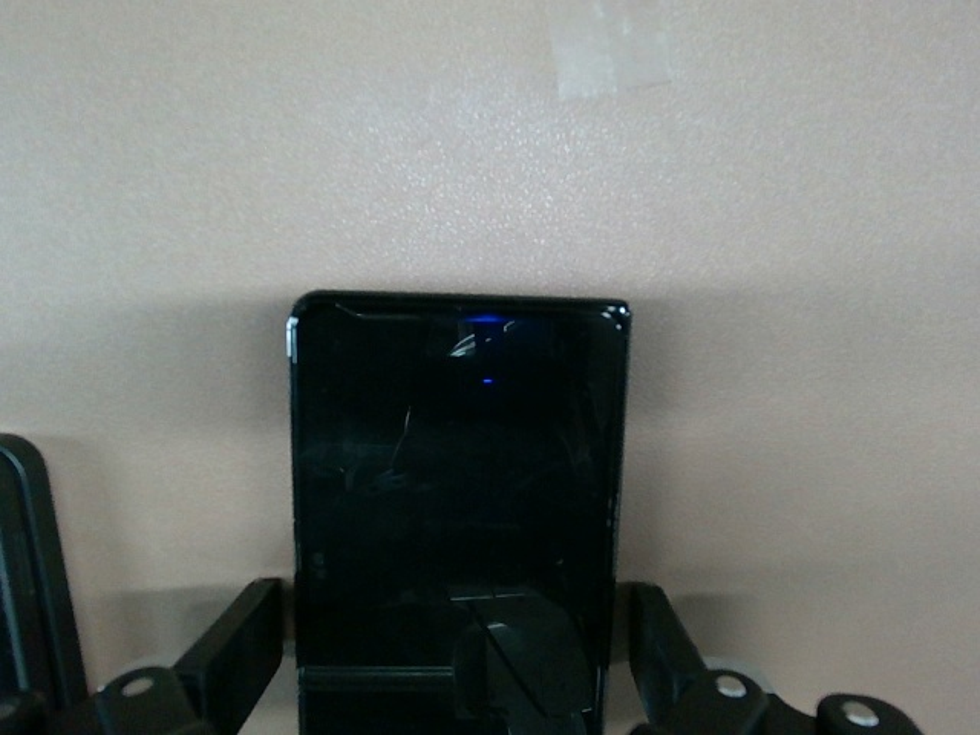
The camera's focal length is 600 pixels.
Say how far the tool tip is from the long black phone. about 0.052 meters
